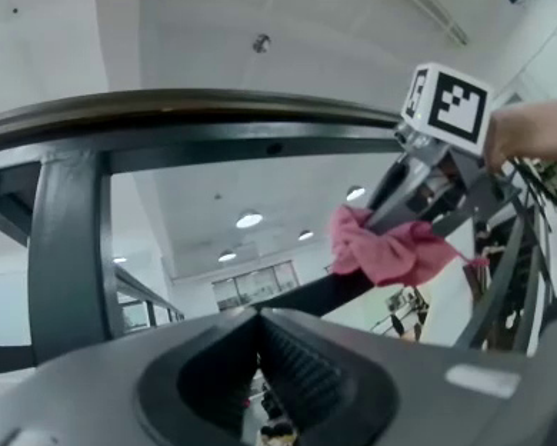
[request] Depth estimate for the handrail near [179, 112], please. Give it in centimeters. A rough figure will do.
[reply] 19 cm
[request] Distance of the cloth near [393, 248] from the lens, in centimeters? A rough figure will do.
[reply] 23 cm
[request] Is pixel [320, 27] further back in the scene than pixel [372, 137]?
[reply] yes
[request] How far away does pixel [444, 183] sit from the point where this was shot, in centimeters? A rough figure will do.
[reply] 20 cm
[request] Judging by depth only, is pixel [423, 177] nearer to the viewer than pixel [116, 119]?
[reply] no
